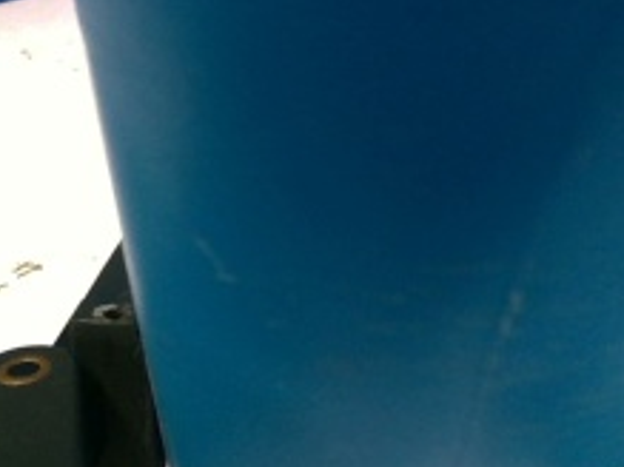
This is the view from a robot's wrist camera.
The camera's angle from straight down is 46°.
